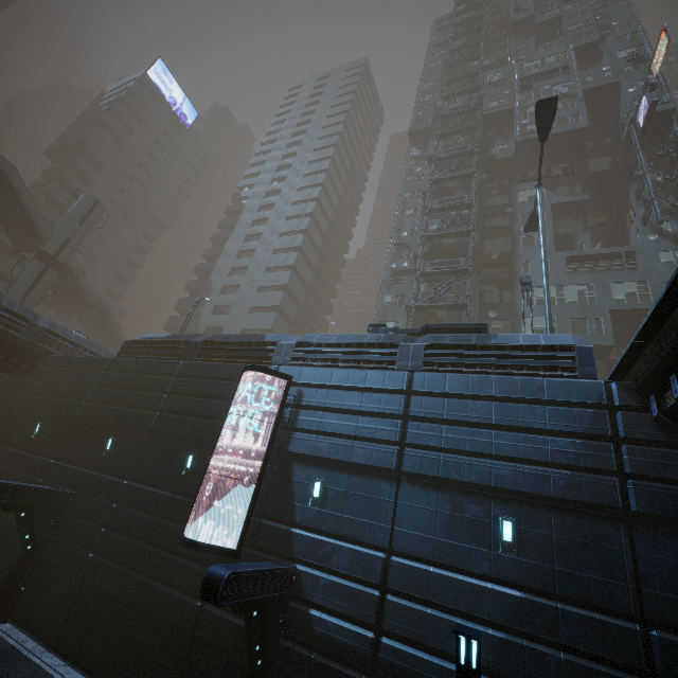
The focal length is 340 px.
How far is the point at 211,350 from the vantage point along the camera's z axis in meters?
18.2

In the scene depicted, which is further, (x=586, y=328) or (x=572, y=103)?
(x=572, y=103)

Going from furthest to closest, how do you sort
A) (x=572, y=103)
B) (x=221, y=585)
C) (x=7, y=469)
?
(x=572, y=103)
(x=7, y=469)
(x=221, y=585)

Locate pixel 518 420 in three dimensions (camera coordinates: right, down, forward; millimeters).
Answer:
(5611, 2533, 10594)

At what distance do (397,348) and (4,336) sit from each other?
24.3 m

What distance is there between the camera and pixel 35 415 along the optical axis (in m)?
20.5

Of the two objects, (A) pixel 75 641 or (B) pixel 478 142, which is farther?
(B) pixel 478 142

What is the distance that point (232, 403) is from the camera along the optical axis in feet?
47.8

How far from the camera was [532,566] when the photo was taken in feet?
29.3

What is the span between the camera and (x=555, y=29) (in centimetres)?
4531

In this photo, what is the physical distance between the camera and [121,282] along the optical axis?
5353 cm

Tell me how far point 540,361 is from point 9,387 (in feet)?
103

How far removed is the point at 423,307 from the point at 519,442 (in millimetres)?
18723

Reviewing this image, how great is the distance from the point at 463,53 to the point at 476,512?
192ft

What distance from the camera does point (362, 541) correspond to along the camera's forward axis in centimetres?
1086

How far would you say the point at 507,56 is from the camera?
46469 mm

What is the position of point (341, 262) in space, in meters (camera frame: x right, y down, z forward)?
(0.42, -12.11, 53.47)

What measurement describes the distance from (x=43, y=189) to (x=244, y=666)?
59.6m

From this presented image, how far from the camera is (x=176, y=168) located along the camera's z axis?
62.0 meters

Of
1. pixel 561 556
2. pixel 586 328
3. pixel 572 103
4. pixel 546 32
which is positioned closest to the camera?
pixel 561 556

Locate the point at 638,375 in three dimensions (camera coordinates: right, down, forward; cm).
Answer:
(884, 108, 1002)

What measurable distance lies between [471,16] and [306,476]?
228 feet
